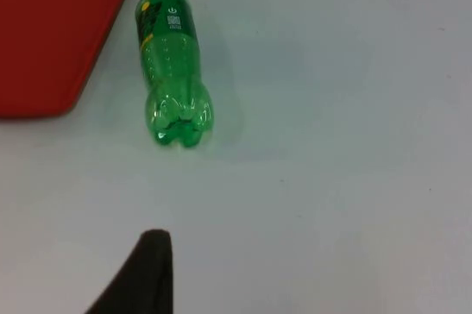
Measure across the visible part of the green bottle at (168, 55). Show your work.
True size ≈ 5.6 cm
Opposite edges: (141, 58), (199, 52)
Size in the image = √((199 - 141)² + (58 - 52)²) = 58 px
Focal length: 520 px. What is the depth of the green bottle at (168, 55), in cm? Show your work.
Distance = focal length · true size / size in the image = 520 · 5.6 / 58 = 50.2 cm
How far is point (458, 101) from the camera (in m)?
0.520
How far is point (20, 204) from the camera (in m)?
0.449
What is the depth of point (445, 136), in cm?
49.2
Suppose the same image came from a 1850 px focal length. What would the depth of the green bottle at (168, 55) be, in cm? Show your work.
Distance = focal length · true size / size in the image = 1850 · 5.6 / 58 = 178.6 cm
